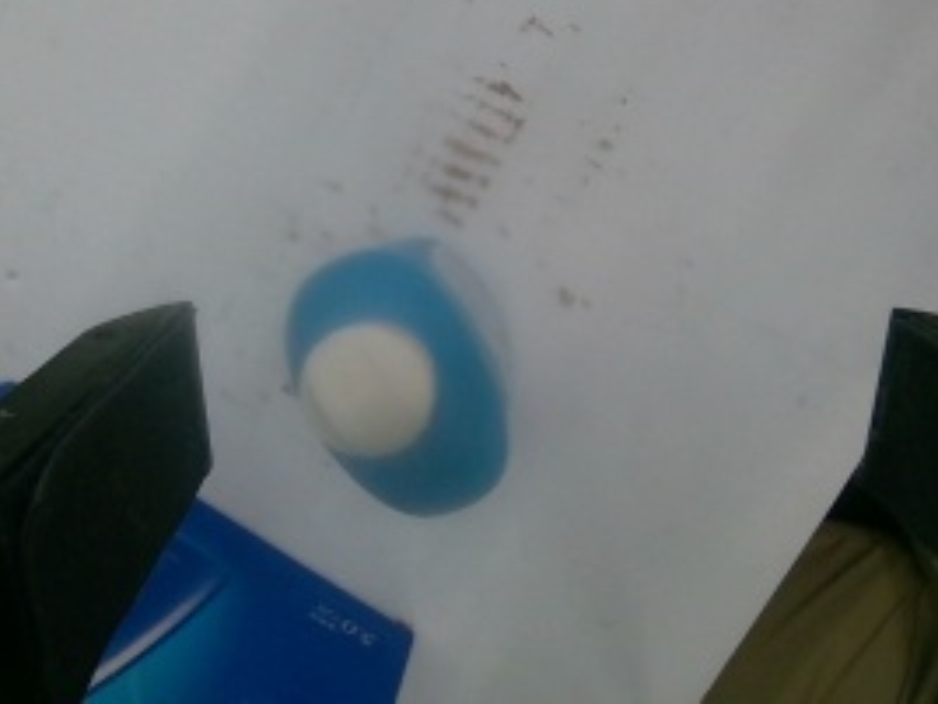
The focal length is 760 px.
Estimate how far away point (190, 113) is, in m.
0.377
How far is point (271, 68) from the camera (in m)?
0.372
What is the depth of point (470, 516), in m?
0.380
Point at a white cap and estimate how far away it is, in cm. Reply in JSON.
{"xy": [369, 380], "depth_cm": 18.1}
